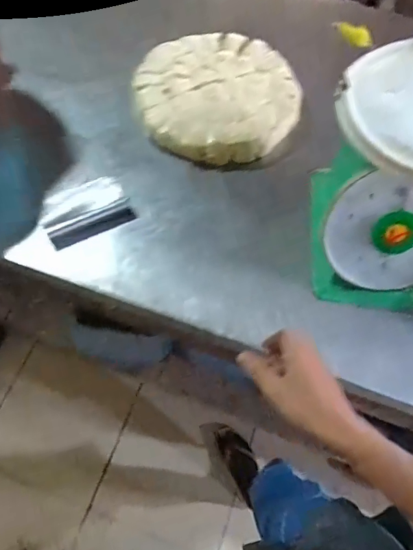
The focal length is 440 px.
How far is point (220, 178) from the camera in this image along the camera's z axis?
0.773 metres

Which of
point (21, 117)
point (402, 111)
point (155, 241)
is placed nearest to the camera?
point (402, 111)

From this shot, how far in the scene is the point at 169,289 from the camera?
2.273ft

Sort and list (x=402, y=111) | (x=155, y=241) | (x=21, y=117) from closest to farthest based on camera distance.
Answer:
(x=402, y=111) → (x=155, y=241) → (x=21, y=117)

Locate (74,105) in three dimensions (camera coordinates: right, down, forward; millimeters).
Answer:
(-248, -319, 820)

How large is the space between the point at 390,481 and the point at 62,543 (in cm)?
117.0

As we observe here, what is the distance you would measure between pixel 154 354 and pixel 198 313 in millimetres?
666

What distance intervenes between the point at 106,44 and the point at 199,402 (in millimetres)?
979

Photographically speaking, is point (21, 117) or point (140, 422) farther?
point (140, 422)

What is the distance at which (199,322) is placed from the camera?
0.673 meters

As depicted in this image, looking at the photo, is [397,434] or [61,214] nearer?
[61,214]

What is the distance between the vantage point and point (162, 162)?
79.2cm

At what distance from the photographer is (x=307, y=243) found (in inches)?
28.30

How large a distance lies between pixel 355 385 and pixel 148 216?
1.406 feet

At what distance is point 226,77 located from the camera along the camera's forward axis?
0.810 metres

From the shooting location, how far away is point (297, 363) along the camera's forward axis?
0.478 meters

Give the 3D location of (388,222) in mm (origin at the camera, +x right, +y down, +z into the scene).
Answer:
(252, -73, 604)

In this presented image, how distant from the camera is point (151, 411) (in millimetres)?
1320

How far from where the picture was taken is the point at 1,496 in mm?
1259

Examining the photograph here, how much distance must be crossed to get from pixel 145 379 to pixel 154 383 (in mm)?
29

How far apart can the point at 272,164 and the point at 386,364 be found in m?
0.391

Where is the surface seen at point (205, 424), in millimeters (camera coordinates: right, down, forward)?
(-3, 446, 1306)

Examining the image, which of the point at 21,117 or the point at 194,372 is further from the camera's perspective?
the point at 194,372
